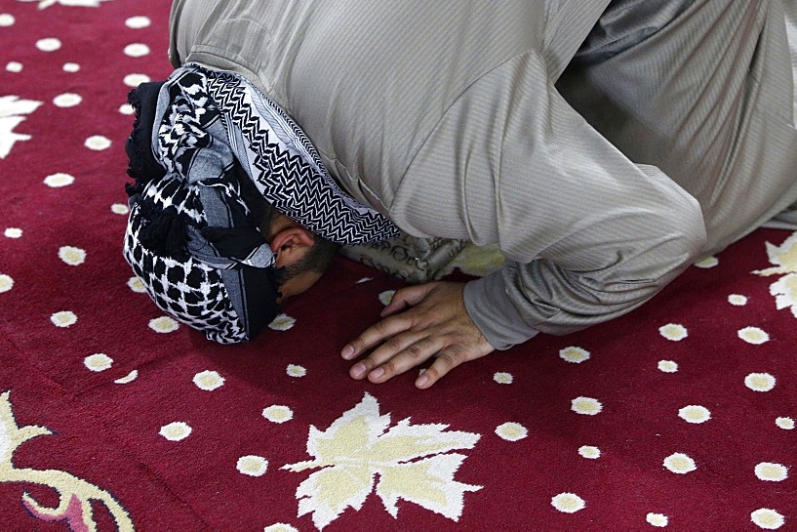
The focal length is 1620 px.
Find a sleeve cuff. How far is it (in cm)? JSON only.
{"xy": [496, 312], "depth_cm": 188.2}
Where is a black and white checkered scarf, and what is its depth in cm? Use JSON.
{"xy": [210, 201], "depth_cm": 176.3}
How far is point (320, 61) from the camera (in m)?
1.69
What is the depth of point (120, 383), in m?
1.86
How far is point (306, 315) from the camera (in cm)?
196.7
